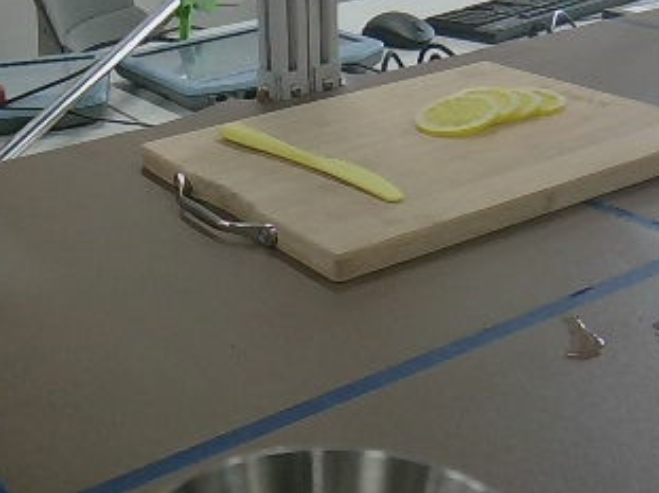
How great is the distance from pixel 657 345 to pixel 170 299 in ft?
0.788

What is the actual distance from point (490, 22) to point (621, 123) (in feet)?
2.629

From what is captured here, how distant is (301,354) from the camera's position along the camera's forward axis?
462mm

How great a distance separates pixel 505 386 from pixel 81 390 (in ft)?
0.619

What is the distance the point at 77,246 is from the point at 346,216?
0.160 metres

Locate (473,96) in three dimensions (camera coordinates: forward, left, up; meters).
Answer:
(0.728, -0.102, 0.107)

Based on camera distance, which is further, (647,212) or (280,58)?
(280,58)

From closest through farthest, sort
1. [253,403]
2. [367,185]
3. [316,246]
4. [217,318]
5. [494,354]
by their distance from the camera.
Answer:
[253,403], [494,354], [217,318], [316,246], [367,185]

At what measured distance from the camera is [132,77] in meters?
1.254

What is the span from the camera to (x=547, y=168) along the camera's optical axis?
0.629 meters

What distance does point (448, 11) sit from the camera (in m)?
1.531

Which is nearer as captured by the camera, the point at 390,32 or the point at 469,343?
the point at 469,343

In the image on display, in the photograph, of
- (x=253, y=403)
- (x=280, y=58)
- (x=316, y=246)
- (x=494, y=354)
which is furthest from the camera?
(x=280, y=58)

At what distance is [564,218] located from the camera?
0.600 meters

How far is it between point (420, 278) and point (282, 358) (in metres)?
0.107

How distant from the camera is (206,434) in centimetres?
40.4

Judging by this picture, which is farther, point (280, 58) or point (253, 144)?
point (280, 58)

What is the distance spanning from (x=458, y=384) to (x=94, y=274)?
0.221 m

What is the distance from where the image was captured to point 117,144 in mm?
746

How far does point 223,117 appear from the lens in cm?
78.6

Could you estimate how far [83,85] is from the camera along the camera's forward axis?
1098mm

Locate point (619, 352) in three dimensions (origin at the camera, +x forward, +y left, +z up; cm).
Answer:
(46.1, -13.2, -4.9)

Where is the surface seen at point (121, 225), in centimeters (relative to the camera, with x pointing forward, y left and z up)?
(60.6, 12.8, 1.3)
